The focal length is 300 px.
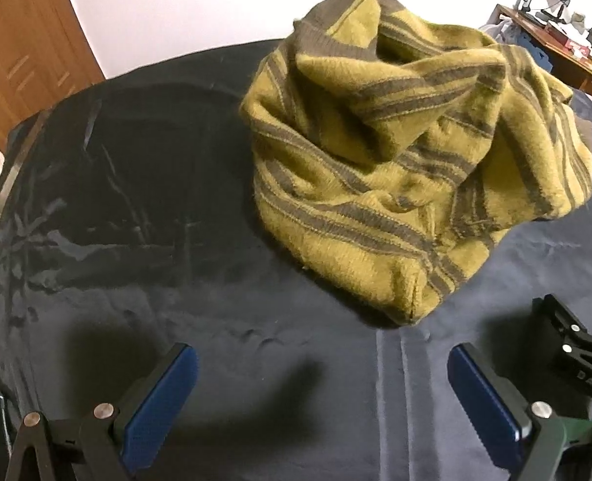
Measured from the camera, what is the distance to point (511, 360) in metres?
0.155

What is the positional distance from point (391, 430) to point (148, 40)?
176.4 cm

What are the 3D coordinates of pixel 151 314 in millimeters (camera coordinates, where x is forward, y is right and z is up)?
(187, -102, -49)

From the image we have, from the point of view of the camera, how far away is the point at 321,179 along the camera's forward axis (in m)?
0.193

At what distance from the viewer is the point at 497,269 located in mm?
187

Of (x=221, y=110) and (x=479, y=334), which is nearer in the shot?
(x=479, y=334)

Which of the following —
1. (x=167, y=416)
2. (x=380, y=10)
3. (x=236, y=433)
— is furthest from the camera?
(x=380, y=10)

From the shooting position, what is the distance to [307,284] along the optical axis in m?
0.192

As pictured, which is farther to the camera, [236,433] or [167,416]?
[236,433]

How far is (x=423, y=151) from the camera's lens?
7.66 inches

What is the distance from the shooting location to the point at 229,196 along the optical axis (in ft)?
0.749

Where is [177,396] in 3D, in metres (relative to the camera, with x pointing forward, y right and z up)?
(0.091, -0.044, -0.054)

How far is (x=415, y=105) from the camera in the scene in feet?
0.507

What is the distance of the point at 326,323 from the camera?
7.07 inches

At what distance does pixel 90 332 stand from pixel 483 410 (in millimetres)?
243

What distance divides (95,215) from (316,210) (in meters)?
0.200

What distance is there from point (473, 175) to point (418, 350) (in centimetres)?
12.8

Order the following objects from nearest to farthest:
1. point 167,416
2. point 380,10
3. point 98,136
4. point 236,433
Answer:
point 167,416
point 236,433
point 380,10
point 98,136

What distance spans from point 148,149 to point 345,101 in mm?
199

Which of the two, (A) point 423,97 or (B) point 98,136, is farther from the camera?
(B) point 98,136

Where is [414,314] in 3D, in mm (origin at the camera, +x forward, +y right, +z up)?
(157, 67, -42)

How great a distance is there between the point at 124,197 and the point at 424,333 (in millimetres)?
264

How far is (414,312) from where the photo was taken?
0.157 metres
